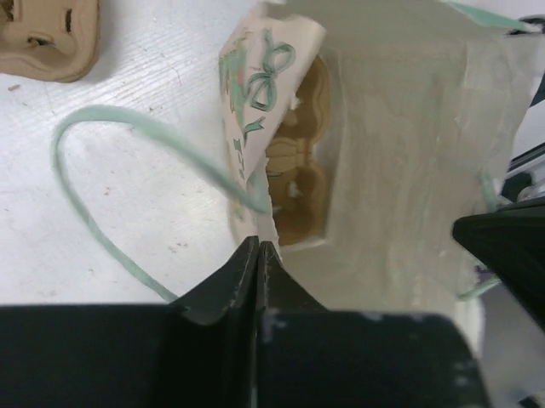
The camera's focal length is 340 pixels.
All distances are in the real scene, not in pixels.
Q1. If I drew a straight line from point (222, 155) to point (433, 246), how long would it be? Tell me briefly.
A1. Roughly 25.8 cm.

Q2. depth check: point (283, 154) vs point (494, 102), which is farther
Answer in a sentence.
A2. That would be point (283, 154).

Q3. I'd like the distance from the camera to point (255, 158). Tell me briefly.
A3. Estimated at 15.4 cm.

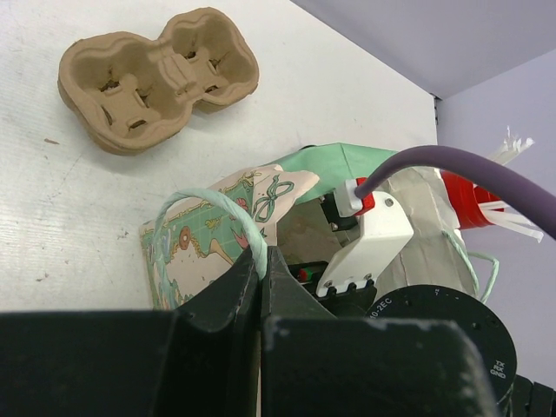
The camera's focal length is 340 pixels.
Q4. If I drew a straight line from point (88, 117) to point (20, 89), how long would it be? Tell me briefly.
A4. Roughly 9.6 cm.

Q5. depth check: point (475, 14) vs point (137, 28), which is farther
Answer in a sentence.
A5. That would be point (475, 14).

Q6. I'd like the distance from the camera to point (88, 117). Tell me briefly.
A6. Estimated at 28.9 cm.

